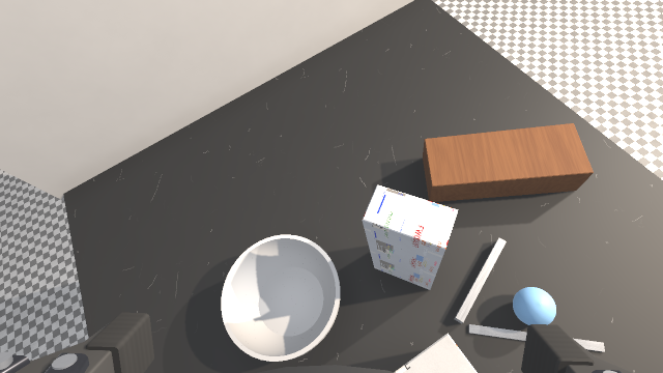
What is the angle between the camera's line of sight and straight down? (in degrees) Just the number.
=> 29
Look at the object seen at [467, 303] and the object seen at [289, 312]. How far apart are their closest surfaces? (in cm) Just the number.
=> 12.7
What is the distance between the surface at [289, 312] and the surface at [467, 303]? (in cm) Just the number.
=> 20.6
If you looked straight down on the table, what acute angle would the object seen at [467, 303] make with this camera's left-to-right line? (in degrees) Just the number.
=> 54
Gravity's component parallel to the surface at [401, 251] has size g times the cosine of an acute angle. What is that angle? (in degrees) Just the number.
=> 0
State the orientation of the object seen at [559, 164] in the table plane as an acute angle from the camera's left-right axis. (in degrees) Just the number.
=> 1
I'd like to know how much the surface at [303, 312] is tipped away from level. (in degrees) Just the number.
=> 0
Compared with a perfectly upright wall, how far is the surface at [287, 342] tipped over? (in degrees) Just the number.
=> 40
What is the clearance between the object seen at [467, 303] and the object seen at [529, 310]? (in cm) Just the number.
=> 3.1
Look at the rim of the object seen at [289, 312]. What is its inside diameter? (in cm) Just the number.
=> 12.7
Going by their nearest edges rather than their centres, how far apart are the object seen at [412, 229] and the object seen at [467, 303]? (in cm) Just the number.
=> 3.7
